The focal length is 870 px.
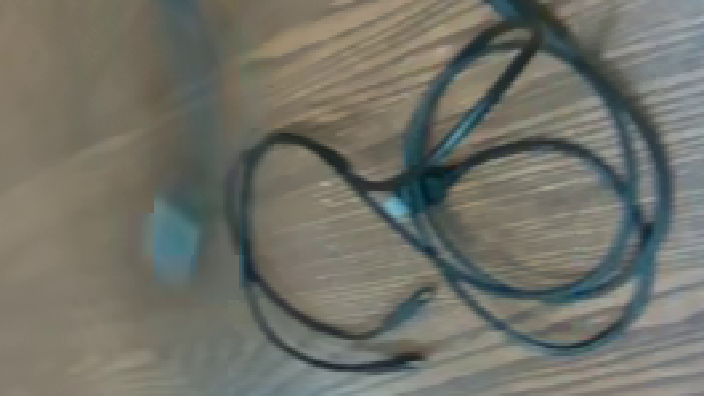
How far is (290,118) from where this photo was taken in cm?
47.6

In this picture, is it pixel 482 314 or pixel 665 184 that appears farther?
pixel 482 314

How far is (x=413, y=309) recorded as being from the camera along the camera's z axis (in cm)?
47.0

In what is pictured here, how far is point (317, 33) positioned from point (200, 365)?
11.57 inches

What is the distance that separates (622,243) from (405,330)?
0.468 ft

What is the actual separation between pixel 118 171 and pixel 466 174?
296 millimetres

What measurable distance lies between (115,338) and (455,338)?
0.351 meters

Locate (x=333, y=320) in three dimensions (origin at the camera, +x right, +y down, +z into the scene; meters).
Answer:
(-0.013, 0.071, 0.516)

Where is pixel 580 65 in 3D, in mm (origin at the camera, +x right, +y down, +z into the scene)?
(90, -54, 358)

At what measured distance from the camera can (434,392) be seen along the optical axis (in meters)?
0.483

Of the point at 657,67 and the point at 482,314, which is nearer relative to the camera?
the point at 657,67

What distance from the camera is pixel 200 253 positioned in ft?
1.901

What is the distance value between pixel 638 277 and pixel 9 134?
52.7 centimetres

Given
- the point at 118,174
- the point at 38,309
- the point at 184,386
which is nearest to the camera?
the point at 118,174

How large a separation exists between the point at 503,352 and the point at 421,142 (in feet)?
0.364

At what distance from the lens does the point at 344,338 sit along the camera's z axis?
51.7 cm

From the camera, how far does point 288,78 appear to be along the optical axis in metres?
0.467

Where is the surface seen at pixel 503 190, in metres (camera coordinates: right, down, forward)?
(0.067, -0.004, 0.406)

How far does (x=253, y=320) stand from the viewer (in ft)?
1.863

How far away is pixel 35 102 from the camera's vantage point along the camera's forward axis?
25.81 inches

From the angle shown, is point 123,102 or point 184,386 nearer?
point 123,102

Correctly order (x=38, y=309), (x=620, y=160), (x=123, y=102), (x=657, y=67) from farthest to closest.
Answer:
(x=38, y=309) > (x=123, y=102) > (x=620, y=160) > (x=657, y=67)

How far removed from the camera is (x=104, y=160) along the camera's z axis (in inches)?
24.29
